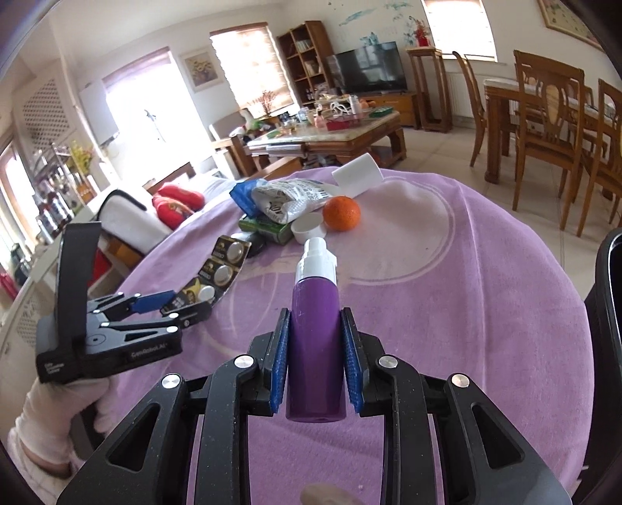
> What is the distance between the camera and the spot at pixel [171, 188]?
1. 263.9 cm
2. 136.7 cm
2
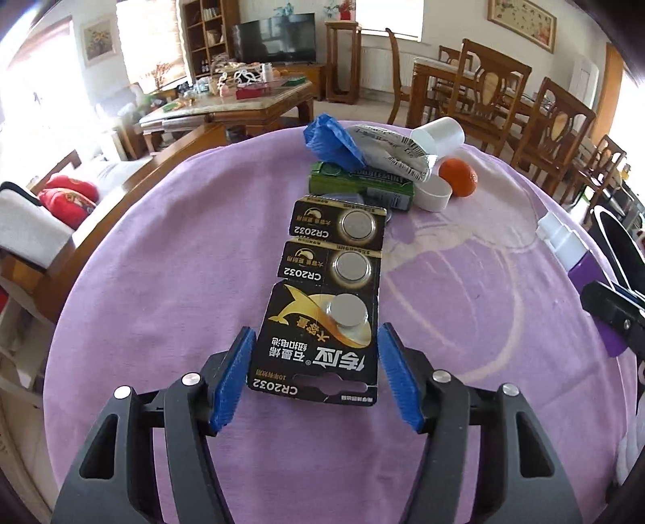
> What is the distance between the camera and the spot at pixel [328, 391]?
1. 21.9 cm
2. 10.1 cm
2
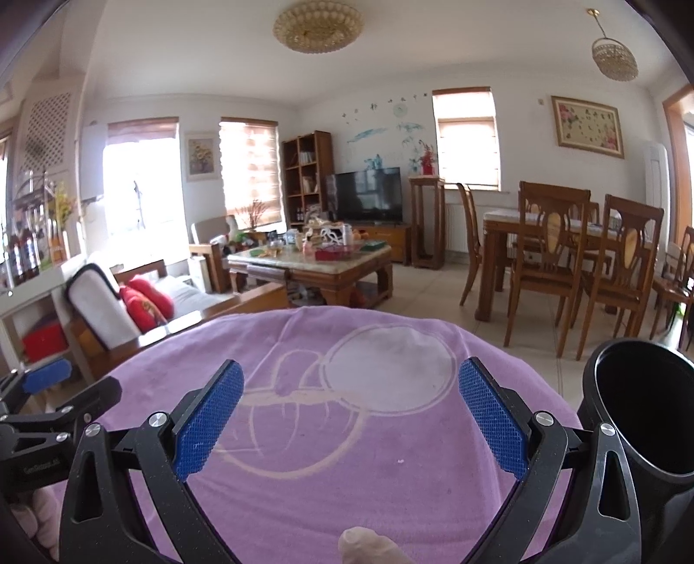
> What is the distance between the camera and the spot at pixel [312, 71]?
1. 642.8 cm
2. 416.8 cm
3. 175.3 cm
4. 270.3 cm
4
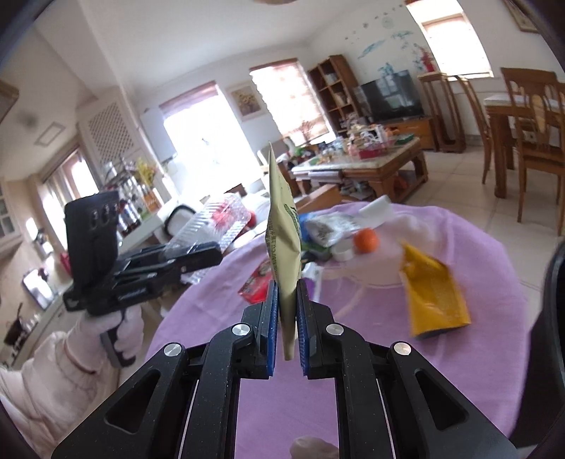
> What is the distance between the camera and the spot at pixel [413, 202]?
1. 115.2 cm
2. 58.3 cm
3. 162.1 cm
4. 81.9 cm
3
